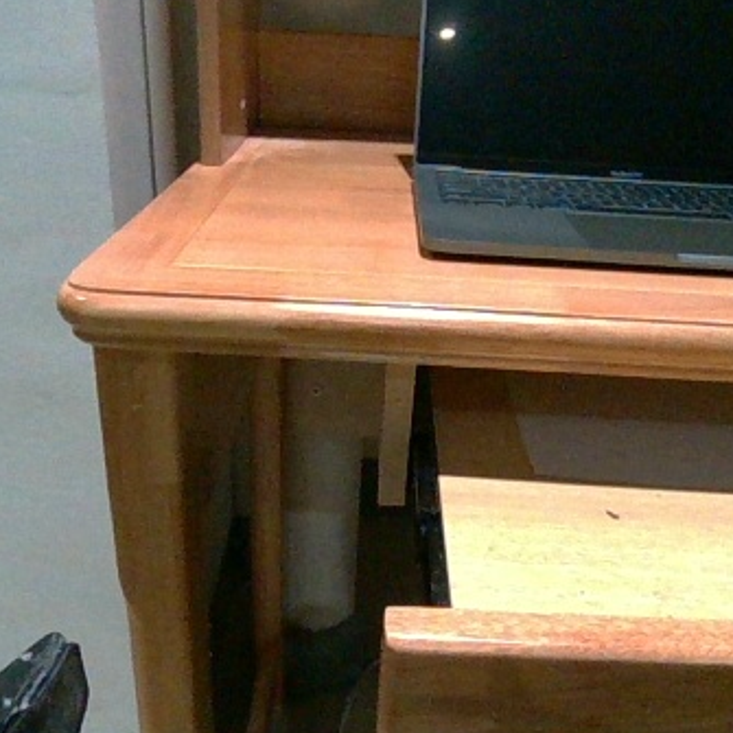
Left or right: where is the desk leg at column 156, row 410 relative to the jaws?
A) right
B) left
B) left
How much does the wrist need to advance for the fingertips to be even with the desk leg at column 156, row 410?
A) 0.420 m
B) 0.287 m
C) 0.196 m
B) 0.287 m
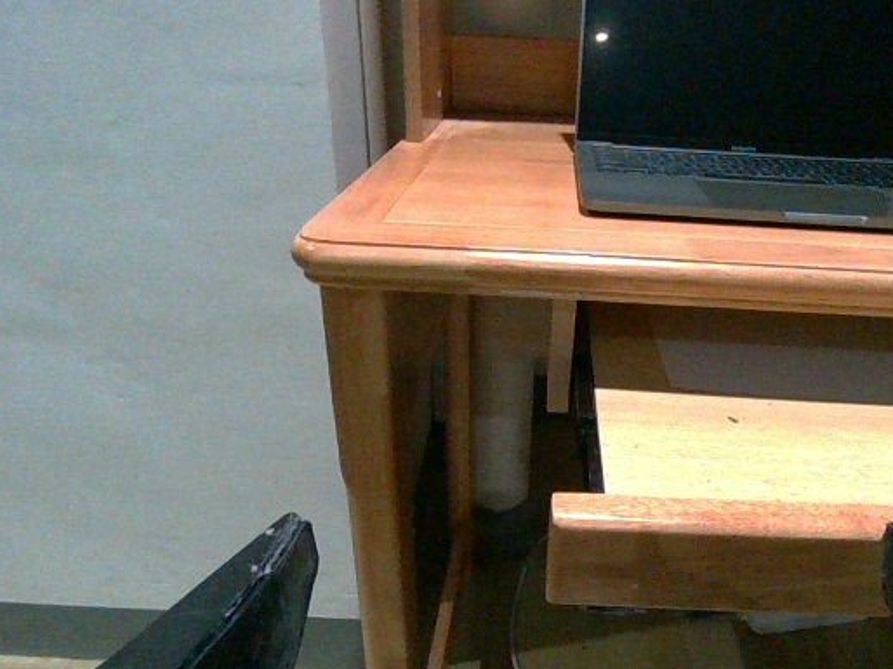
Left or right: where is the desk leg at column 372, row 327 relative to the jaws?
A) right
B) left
B) left
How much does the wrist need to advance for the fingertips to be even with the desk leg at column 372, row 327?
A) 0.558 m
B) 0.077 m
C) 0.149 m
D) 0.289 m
D) 0.289 m
